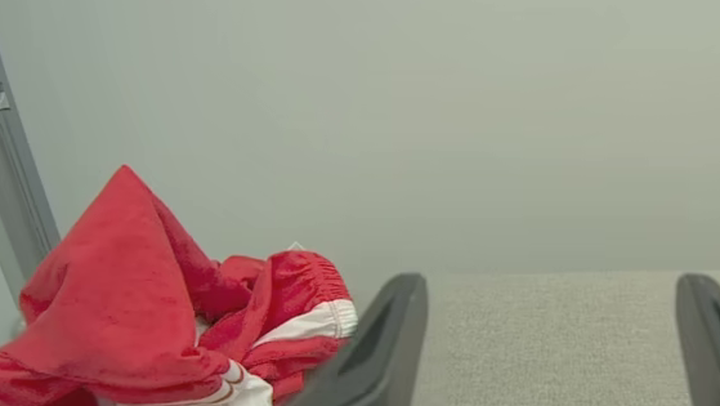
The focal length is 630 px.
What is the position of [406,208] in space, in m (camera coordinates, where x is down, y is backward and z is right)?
(0.006, -0.816, 0.060)

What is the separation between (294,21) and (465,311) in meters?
0.46

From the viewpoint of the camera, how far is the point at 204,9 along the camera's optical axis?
0.80 meters

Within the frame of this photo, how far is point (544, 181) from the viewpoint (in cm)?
75.7

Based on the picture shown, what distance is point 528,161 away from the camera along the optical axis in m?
0.75

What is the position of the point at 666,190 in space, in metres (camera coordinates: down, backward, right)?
(-0.020, -0.718, 0.374)

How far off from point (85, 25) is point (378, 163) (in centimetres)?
37.2

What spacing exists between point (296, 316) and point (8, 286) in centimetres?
56.2

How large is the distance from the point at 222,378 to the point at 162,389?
0.03 meters

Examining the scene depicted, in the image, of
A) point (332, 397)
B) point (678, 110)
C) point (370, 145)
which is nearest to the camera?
point (332, 397)

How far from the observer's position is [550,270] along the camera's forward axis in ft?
2.58

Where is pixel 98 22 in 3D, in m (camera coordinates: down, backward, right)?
(-0.208, -0.841, -0.295)

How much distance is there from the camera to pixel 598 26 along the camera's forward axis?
68.5cm

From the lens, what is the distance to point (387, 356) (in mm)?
85

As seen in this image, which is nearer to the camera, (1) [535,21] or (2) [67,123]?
(1) [535,21]

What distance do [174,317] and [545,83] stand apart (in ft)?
1.76

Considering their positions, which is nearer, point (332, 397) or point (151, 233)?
point (332, 397)

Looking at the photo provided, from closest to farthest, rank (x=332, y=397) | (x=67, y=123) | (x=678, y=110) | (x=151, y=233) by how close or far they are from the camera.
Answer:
1. (x=332, y=397)
2. (x=151, y=233)
3. (x=678, y=110)
4. (x=67, y=123)

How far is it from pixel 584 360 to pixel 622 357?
2.4cm

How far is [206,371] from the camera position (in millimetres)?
306

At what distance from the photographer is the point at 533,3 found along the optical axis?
69.9 centimetres

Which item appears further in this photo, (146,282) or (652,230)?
(652,230)

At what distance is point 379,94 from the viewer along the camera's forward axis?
2.555 feet
